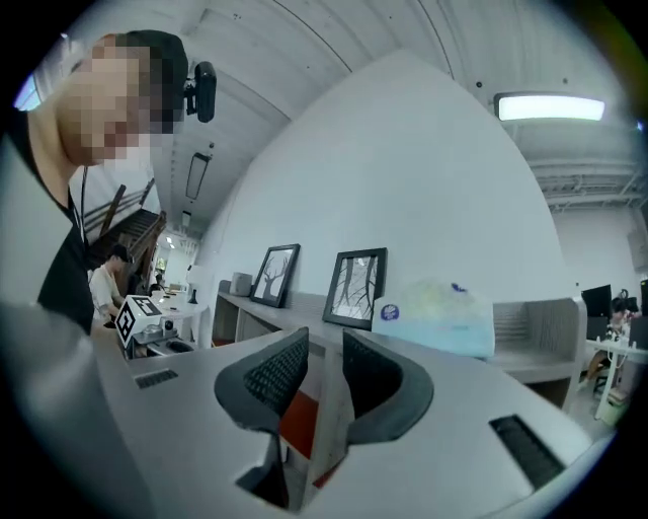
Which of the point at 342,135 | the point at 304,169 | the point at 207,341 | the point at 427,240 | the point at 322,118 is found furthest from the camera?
the point at 207,341

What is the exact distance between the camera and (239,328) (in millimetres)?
355

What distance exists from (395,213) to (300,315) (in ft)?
0.988

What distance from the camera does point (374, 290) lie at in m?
0.260

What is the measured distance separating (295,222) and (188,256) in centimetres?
476.0

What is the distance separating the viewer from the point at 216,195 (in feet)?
7.690

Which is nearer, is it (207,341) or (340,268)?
(340,268)

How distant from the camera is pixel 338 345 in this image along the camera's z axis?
0.530ft

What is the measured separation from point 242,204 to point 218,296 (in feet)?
3.102

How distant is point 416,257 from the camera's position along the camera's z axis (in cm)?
24.9

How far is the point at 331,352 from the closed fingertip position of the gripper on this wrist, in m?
0.084

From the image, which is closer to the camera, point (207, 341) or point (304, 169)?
point (304, 169)

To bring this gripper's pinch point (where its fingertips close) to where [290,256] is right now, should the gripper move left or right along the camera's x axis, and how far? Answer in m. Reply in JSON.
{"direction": "left", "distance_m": 0.100}

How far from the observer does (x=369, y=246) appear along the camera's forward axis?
1.050 ft

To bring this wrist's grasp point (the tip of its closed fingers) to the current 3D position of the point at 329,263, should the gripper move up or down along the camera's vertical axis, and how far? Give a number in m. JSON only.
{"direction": "up", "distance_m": 0.037}

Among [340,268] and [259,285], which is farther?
[259,285]

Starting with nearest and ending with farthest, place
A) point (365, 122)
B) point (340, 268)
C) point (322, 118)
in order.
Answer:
point (340, 268)
point (365, 122)
point (322, 118)

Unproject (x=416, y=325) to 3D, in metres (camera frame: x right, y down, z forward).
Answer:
(0.093, 0.070, 0.133)

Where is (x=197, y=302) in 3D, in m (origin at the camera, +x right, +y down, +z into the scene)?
(-1.207, 0.440, 1.186)

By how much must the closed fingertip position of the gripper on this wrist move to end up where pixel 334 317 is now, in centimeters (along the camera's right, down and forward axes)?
(2.7, 6.4, 17.3)

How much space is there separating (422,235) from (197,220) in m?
4.736

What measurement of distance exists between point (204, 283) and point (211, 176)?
69.13 inches

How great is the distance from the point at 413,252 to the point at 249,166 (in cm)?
214.1

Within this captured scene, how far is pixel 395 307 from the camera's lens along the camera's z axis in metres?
0.159

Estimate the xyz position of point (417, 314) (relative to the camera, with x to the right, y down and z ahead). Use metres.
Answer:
(0.095, 0.059, 0.137)

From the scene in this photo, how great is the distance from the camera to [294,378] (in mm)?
76

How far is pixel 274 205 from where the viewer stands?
2.350ft
